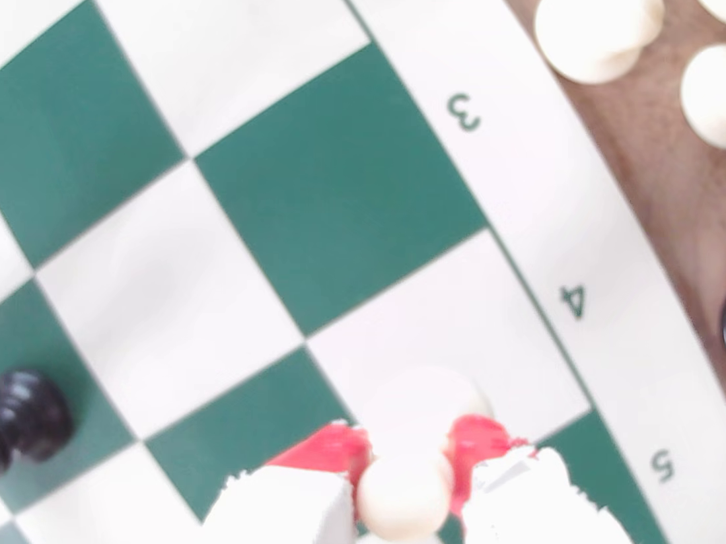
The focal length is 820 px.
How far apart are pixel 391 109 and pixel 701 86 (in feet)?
0.176

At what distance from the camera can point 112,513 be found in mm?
147

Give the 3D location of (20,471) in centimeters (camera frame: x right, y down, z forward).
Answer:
(-6.9, 4.0, 14.7)

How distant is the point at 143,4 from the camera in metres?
0.133

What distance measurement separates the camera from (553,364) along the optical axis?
0.138 meters

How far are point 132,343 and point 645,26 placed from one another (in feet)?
0.332

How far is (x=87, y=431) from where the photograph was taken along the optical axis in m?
0.145

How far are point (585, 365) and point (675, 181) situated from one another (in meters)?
0.036

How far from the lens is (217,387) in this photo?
0.466 ft

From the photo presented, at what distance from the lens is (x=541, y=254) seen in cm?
13.6

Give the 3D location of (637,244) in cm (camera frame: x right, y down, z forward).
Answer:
(4.7, -0.5, 13.4)

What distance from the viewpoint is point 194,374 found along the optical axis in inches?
5.59

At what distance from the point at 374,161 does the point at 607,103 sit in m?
0.041

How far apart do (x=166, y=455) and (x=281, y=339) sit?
0.032 m

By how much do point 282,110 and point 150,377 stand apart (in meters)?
0.053

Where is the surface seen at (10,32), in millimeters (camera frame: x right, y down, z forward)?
(-67, -46, 135)

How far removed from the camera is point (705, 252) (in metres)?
0.135

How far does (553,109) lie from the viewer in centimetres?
13.2
